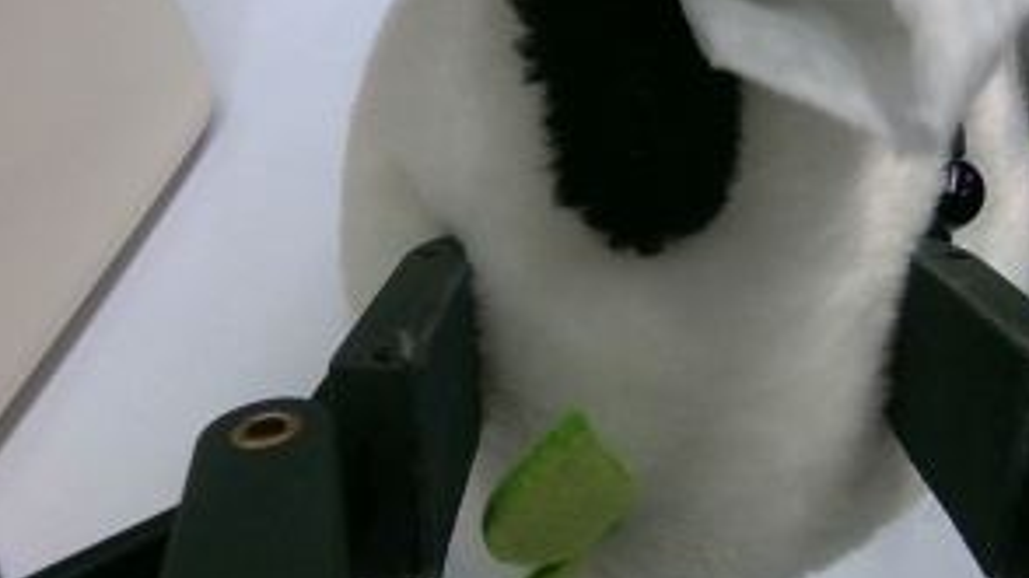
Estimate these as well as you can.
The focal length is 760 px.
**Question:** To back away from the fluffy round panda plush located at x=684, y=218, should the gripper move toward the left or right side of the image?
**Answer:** left

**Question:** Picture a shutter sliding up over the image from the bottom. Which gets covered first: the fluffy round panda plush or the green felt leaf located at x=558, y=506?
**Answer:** the green felt leaf

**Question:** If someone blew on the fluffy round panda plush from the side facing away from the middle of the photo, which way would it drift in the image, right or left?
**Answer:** left

